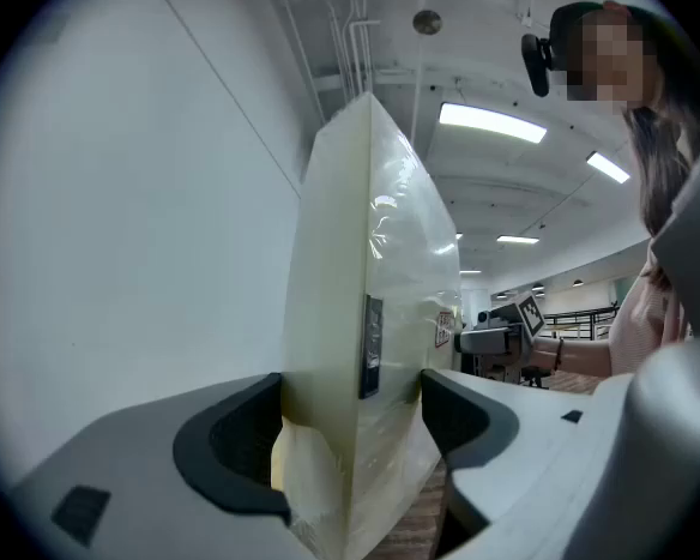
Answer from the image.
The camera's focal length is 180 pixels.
The z-distance from the camera to the surface at (348, 175) is 3.0 inches.
The surface at (496, 268) and the surface at (348, 175) are 252.0 inches apart.
Of the surface at (496, 268) and the surface at (204, 296), the one sitting further away is the surface at (496, 268).
The distance between the lens and the surface at (494, 161) is 76.9 inches.
The surface at (204, 296) and the surface at (272, 239) sit about 22.3 inches from each other.
The surface at (459, 167) sits 89.1 inches from the camera.
